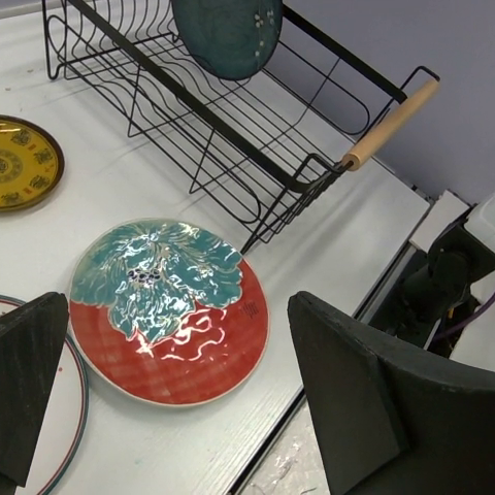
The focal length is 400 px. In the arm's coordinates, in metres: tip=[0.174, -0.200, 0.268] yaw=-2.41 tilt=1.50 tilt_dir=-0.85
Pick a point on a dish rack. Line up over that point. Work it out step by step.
Dish rack: pixel (244, 150)
Spot straight below the gripper: (107, 435)
Error right in the image: about 0.095 m
Error up in the image: about 0.249 m
Image right, in the arm's axes = (cos(yaw), sin(yaw)) = (cos(-2.41), sin(-2.41)) = (-0.744, -0.668)
Image up, in the arm's axes = (-sin(yaw), cos(yaw)) = (0.668, -0.744)
Move = error right * image right + error up * image up = 0.095 * (-0.744, -0.668) + 0.249 * (0.668, -0.744) = (0.096, -0.249) m
Target = tip + move = (0.174, -0.200) + (0.096, -0.249) = (0.270, -0.449) m
Length of the move = sqrt(0.096^2 + (-0.249)^2) = 0.267 m
Already lined up (within 0.02 m)? 0.267 >= 0.02, so no
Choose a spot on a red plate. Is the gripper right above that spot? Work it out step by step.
Red plate: pixel (168, 311)
Spot straight below the gripper: (107, 435)
Error right in the image: about 0.049 m
Error up in the image: about 0.124 m
Image right, in the arm's axes = (cos(yaw), sin(yaw)) = (cos(-2.41), sin(-2.41)) = (-0.744, -0.668)
Image up, in the arm's axes = (-sin(yaw), cos(yaw)) = (0.668, -0.744)
Move = error right * image right + error up * image up = 0.049 * (-0.744, -0.668) + 0.124 * (0.668, -0.744) = (0.046, -0.125) m
Target = tip + move = (0.174, -0.200) + (0.046, -0.125) = (0.220, -0.325) m
Length of the move = sqrt(0.046^2 + (-0.125)^2) = 0.133 m
Lined up (within 0.02 m)? 0.133 >= 0.02, so no
